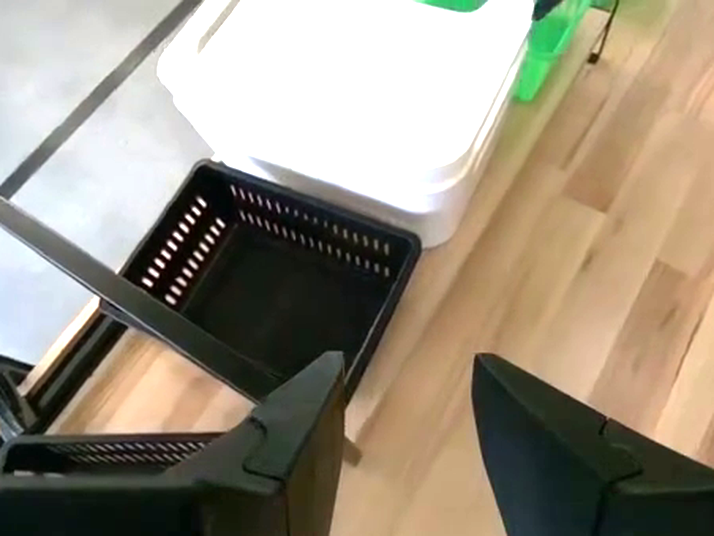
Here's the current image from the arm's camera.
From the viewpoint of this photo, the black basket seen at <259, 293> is 36.3 cm away.
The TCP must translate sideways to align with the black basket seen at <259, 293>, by 9.1 cm to the left.
